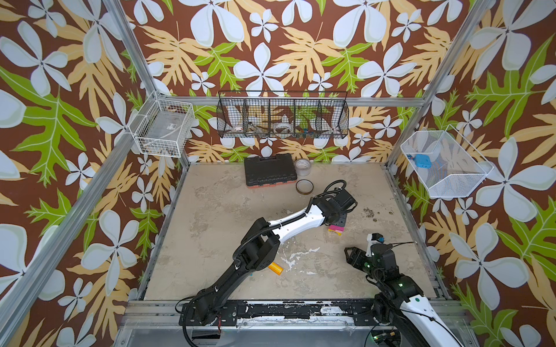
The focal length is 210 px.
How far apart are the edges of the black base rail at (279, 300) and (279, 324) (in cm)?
7.6
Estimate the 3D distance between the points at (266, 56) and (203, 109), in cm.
38.2
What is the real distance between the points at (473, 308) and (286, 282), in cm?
64.3
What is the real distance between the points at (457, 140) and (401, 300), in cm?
62.4
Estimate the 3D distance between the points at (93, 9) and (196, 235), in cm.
83.9
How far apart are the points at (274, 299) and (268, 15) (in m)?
1.008
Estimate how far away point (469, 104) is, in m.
0.741
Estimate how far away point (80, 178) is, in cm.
58.3
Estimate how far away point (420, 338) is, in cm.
56.4
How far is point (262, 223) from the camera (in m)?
0.585
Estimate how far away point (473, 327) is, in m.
0.729
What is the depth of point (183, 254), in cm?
89.1
